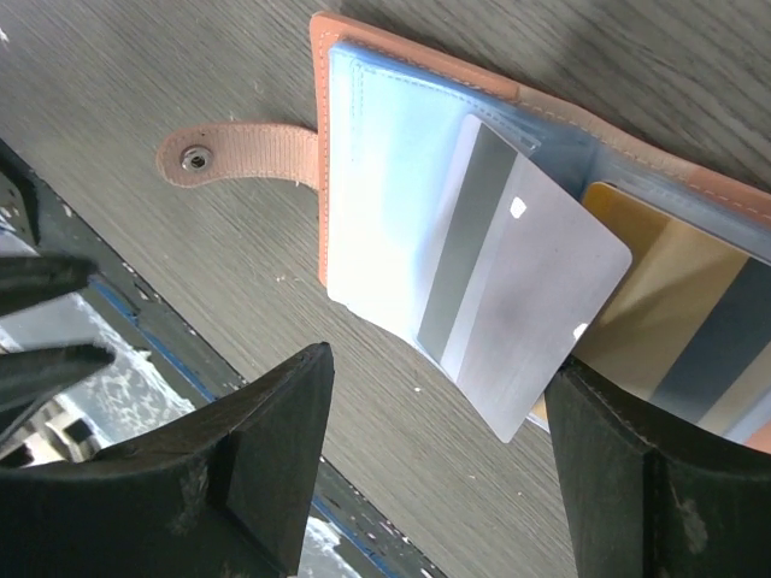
> What's the distance from the claw tips to the card near (710, 322)?
a: 11.2 centimeters b: 7.2 centimeters
b
